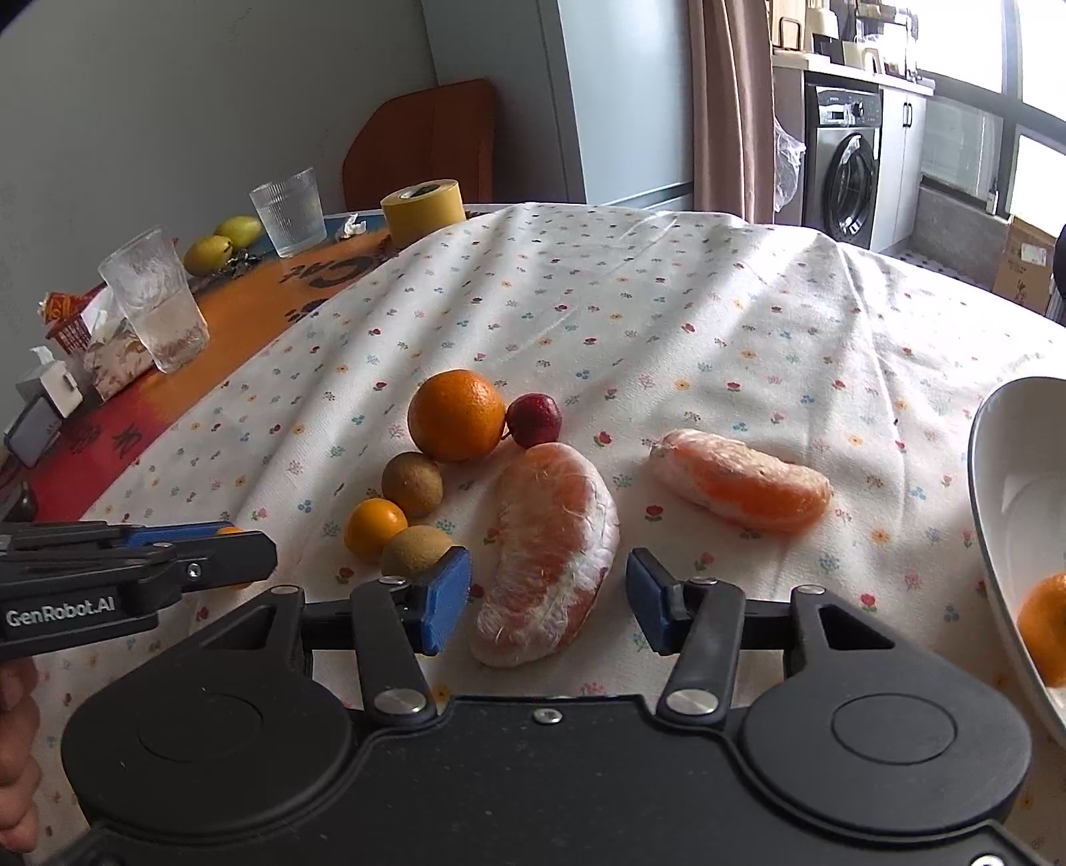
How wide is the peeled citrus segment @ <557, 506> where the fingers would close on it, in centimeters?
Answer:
Approximately 3.8 centimeters.
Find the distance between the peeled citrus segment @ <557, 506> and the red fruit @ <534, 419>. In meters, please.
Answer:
Approximately 0.050 meters.
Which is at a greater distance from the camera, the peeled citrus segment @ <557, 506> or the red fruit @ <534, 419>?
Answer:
The red fruit.
